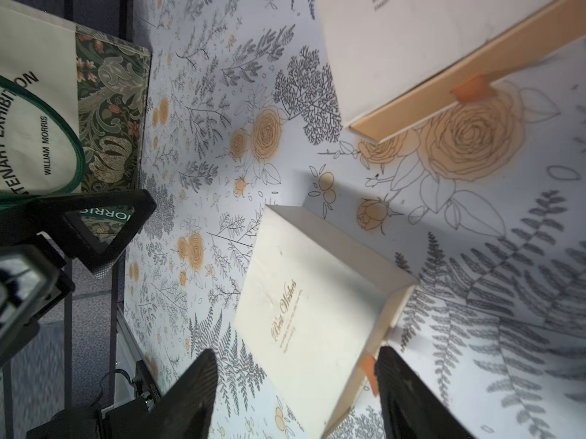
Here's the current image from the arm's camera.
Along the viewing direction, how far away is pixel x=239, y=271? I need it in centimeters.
23.5
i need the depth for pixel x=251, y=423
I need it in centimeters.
22.4
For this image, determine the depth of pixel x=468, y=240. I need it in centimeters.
10.8
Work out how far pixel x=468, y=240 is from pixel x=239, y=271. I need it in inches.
7.2
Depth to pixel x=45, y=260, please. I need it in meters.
0.092
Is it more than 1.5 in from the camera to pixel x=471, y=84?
yes
